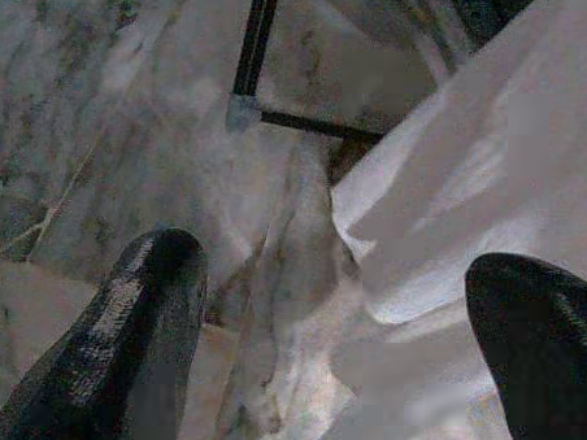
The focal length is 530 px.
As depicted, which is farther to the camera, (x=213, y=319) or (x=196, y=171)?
(x=196, y=171)

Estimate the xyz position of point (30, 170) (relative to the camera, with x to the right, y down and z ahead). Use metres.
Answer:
(-0.382, -0.071, 0.773)

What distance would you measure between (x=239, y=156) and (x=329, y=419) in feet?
1.46

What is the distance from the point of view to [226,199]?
0.84 metres

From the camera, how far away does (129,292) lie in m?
0.07

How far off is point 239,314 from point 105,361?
2.338 feet

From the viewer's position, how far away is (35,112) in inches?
32.28

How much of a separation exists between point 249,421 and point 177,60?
62.8 cm

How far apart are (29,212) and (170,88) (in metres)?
0.32

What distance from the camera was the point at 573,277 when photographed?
0.270 ft

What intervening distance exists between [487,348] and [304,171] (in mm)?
832

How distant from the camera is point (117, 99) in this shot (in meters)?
0.88

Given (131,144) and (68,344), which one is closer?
(68,344)

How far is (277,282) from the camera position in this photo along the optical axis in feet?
2.64

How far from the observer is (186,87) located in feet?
3.04

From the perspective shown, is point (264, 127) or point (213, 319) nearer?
point (213, 319)

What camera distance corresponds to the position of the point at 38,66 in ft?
2.82

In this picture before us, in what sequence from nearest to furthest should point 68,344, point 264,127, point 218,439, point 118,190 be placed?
point 68,344
point 218,439
point 118,190
point 264,127

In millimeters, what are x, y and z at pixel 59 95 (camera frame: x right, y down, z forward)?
(-371, -196, 846)

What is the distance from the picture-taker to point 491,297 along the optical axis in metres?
0.09

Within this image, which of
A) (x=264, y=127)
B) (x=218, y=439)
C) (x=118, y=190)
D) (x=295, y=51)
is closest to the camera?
(x=218, y=439)

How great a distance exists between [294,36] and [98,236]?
0.59 m

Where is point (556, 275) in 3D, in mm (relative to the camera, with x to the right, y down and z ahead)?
(41, 9, 82)
